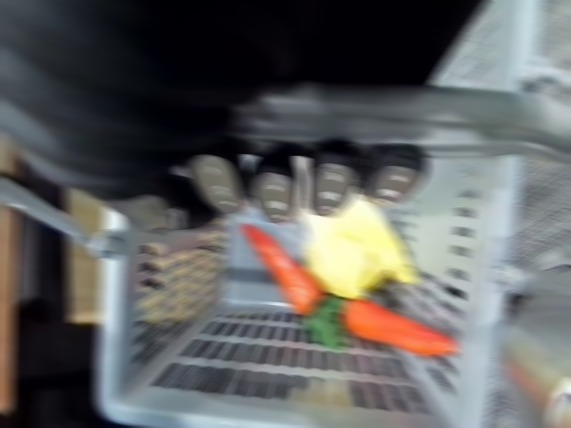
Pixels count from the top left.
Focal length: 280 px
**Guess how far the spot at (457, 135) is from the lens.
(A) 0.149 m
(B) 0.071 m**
B

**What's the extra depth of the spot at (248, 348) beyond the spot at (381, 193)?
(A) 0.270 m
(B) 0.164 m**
B

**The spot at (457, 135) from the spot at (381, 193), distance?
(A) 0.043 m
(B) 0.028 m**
B

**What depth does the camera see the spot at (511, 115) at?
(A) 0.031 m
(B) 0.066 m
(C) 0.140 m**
B

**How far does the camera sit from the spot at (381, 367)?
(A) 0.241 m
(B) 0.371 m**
A

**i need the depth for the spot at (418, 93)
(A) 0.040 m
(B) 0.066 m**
B

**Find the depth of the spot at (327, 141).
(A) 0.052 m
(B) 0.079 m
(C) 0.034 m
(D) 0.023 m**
B

